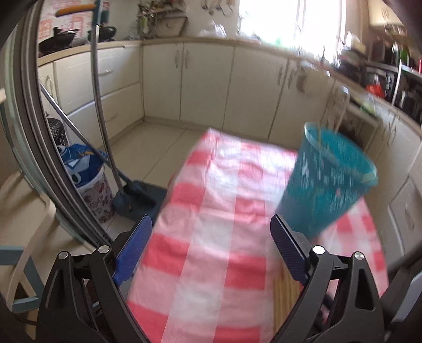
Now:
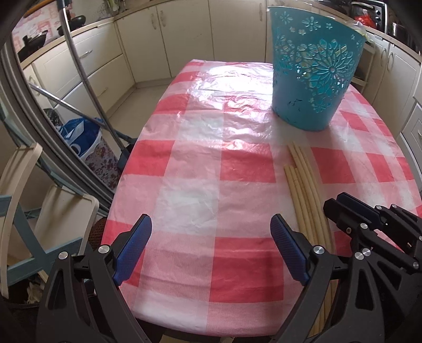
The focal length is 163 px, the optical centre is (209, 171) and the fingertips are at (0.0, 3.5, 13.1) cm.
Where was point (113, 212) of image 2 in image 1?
[135, 296]
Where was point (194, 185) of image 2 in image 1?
[204, 288]
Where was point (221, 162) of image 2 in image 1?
[226, 271]
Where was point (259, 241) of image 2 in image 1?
[246, 328]
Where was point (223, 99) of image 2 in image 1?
[235, 200]
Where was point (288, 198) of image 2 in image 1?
[271, 301]
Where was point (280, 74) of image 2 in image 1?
[292, 199]
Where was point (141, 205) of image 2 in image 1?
[160, 296]
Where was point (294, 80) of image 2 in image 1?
[301, 204]
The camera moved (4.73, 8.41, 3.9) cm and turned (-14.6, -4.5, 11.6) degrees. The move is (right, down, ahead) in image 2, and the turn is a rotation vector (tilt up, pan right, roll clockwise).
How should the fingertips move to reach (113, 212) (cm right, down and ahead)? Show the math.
Match in image 1: (135, 296)
Lens distortion: large, but it has little effect on this depth
Corrected for the turn = (135, 296) rotated by (14.6, 4.5, -11.6) degrees = (177, 246)
Disparity in x = 177 - 113 = 64 px
Pixels from centre = 177 - 209 = -32 px
Depth = (focal length * move right - pixels from centre * move ahead) / disparity = (163 * 4.73 - (-32) * 3.9) / 64 = (770.99 - (-124.8)) / 64 = 895.79 / 64 = 14.0 cm
Right of the camera: about -9.8 cm
Down from the camera: about 4.1 cm
Offset = (right, down, depth) - fingertips = (-9.8, 4.1, 14.0) - (0.0, 3.5, 13.1) = (-9.8, 0.6, 0.9) cm
Is that point where the fingertips would close? no
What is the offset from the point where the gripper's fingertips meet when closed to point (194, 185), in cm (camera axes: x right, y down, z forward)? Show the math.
Match in image 1: (204, 288)
Lens distortion: too large to triangulate
Depth: about 15.7 cm
Right of the camera = (x - centre x) * depth / focal length = (194 - 209) * 15.7 / 163 = -1.4 cm
Down from the camera = (y - centre y) * depth / focal length = (185 - 171) * 15.7 / 163 = 1.3 cm
Offset = (right, down, depth) - fingertips = (-1.4, 1.3, 15.7) - (0.0, 3.5, 13.1) = (-1.4, -2.2, 2.6) cm
Is that point where the fingertips would close? no
